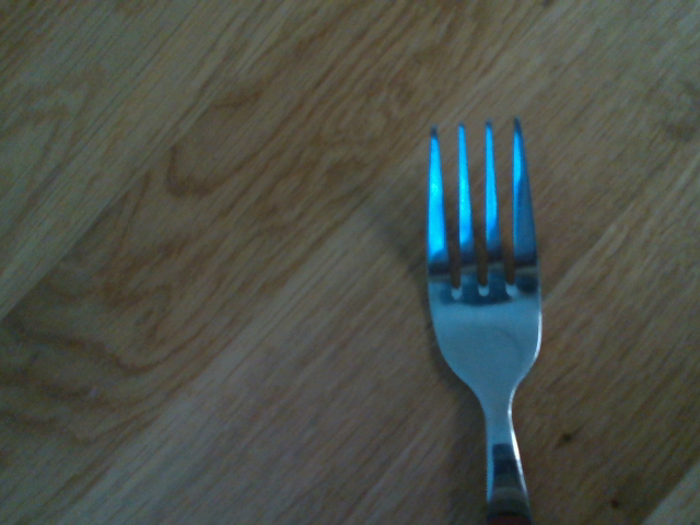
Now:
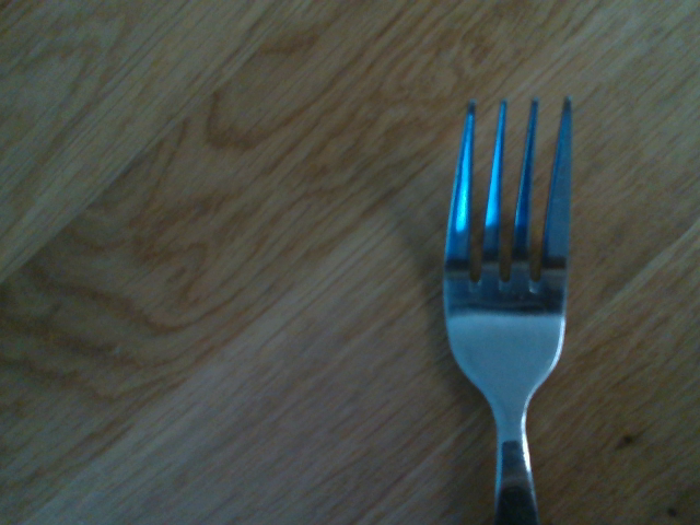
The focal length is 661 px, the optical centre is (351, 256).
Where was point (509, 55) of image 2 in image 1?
[432, 96]
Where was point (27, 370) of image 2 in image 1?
[11, 416]
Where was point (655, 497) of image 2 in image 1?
[596, 488]
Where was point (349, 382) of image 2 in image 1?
[308, 403]
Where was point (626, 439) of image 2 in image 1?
[565, 437]
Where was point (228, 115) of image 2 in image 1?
[184, 167]
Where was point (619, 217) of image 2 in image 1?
[541, 232]
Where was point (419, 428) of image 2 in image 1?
[375, 440]
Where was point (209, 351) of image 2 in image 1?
[178, 385]
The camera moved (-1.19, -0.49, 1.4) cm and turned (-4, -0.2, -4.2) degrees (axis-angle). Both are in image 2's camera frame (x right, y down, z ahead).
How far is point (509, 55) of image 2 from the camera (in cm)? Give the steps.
Match in image 1: (432, 96)
Lens distortion: small
Corrected for the turn = (432, 96) rotated by (4, 0.2, 4.2) degrees = (449, 53)
Shift in x = 449 - 509 = -60 px
Pixels from centre = 449 - 351 = 98 px
Depth = (focal length * move right - pixels from centre * move ahead) / shift = (661 * (-1.19) - 98 * 1.4) / (-60) = (-786.59 - 137.2) / (-60) = -923.79 / (-60) = 15.4 cm
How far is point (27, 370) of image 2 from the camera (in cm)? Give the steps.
Match in image 1: (11, 416)
Lens distortion: small
Corrected for the turn = (11, 416) rotated by (4, 0.2, 4.2) degrees = (9, 343)
Shift in y = 343 - 370 = -27 px
Pixels from centre = 343 - 256 = 87 px
Depth = (focal length * move down - pixels from centre * move ahead) / shift = (661 * (-0.49) - 87 * 1.4) / (-27) = (-323.89 - 121.8) / (-27) = -445.69 / (-27) = 16.5 cm
